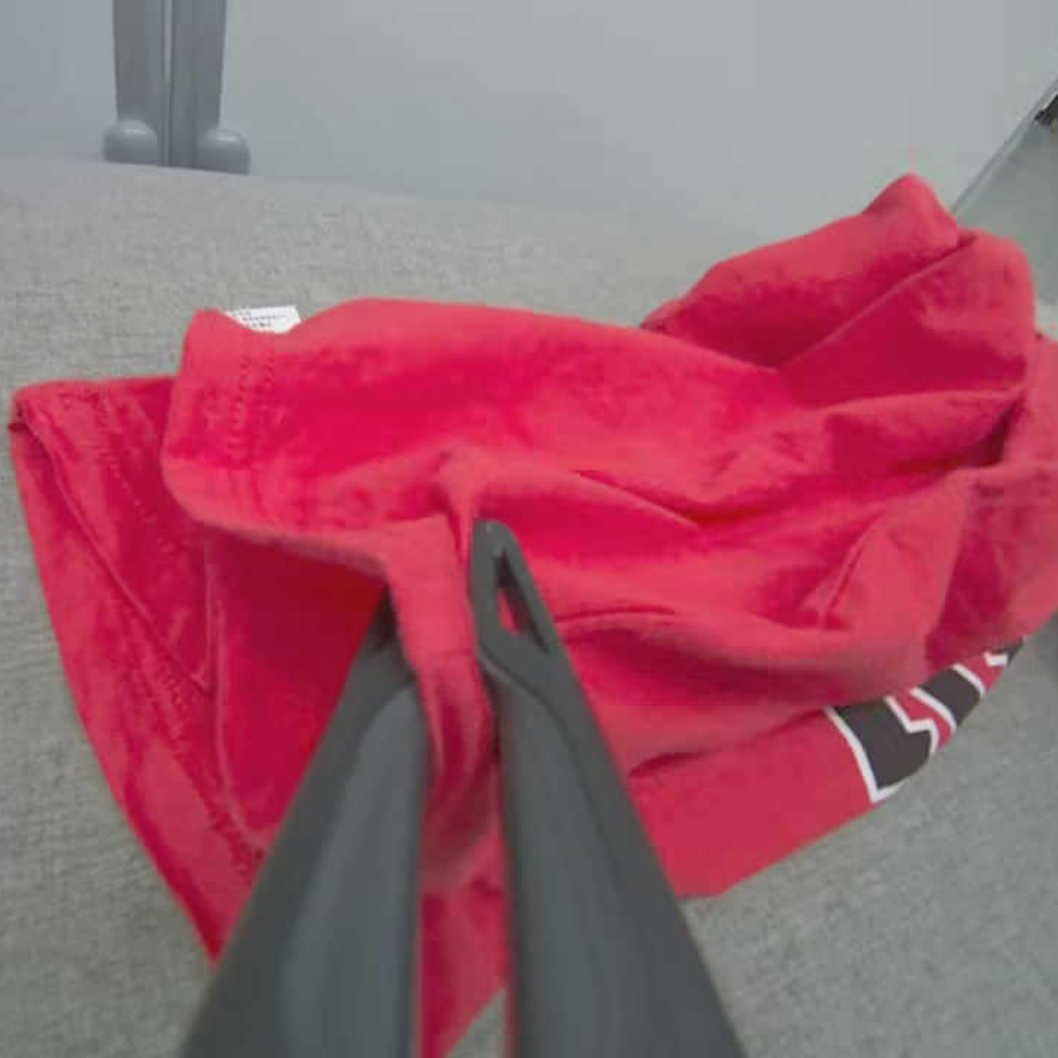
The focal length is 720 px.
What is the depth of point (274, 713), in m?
0.13
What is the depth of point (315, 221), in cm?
27.8
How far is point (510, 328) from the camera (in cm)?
18.7
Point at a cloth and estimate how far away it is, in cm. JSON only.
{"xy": [795, 482], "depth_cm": 19.5}
